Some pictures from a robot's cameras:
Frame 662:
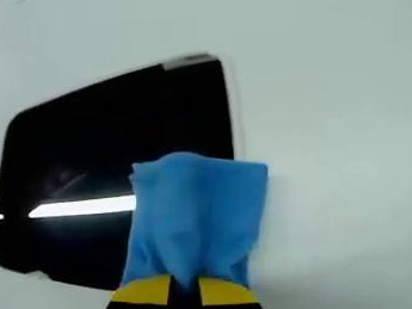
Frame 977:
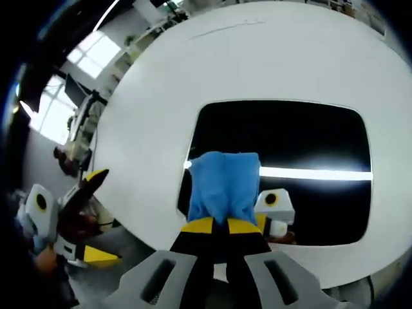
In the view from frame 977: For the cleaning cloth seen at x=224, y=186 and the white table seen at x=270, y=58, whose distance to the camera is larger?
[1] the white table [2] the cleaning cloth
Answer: [1]
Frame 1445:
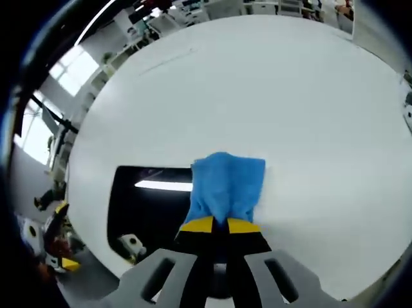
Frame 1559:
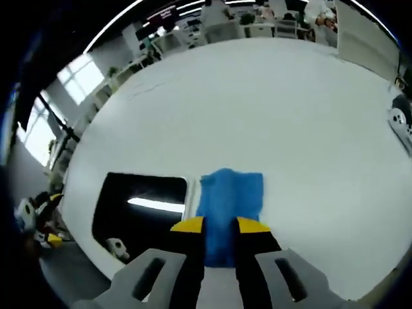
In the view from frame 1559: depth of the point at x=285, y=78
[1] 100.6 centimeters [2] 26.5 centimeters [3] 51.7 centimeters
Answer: [2]
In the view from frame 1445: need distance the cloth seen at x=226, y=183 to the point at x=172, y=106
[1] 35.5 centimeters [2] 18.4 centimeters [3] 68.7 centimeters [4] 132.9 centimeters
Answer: [2]
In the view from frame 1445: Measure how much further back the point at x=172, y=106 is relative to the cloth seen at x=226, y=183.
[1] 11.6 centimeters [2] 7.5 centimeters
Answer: [1]
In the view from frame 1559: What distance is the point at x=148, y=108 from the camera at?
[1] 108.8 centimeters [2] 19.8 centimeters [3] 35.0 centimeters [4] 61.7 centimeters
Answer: [3]
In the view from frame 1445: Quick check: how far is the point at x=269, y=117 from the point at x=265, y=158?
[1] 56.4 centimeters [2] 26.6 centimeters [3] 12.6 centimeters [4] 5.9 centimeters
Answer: [4]
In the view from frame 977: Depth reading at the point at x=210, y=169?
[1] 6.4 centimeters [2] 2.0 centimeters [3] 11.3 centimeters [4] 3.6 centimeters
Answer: [3]
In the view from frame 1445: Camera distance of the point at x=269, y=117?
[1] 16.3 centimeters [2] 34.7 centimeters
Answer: [1]
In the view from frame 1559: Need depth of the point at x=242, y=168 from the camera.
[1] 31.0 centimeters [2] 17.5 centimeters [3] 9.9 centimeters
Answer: [2]
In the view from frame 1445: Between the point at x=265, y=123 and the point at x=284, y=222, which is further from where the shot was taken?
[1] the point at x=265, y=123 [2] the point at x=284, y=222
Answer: [1]
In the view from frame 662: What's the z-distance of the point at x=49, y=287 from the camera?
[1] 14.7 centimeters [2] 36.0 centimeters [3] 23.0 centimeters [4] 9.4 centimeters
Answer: [1]
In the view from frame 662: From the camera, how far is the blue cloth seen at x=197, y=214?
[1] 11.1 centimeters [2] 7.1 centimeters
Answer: [1]
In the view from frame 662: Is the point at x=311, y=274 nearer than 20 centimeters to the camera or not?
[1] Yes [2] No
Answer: [1]
